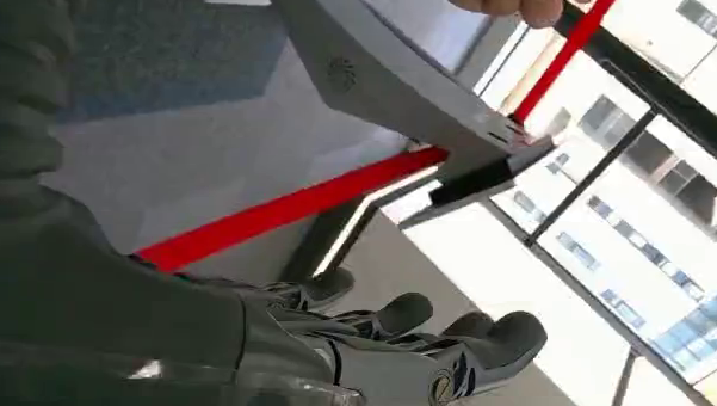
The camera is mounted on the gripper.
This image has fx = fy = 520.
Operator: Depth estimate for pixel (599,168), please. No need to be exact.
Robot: Along the camera's viewing axis, pixel (599,168) is 3.1 m out.
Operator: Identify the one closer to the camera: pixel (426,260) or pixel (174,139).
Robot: Comparing pixel (426,260) and pixel (174,139), the smaller distance from the camera belongs to pixel (174,139).
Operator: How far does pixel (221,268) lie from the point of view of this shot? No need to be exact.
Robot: The z-distance from the camera to pixel (221,268) is 3.0 m.
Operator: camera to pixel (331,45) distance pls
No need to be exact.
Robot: Seen from the camera, pixel (331,45) lies at a depth of 1.3 m.
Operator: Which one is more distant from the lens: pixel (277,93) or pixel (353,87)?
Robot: When pixel (277,93) and pixel (353,87) are compared by camera distance, the farther is pixel (277,93).
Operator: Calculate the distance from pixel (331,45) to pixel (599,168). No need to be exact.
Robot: The distance from pixel (331,45) to pixel (599,168) is 2.4 m.
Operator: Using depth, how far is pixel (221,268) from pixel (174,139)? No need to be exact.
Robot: The distance separating pixel (221,268) and pixel (174,139) is roughly 1.2 m.
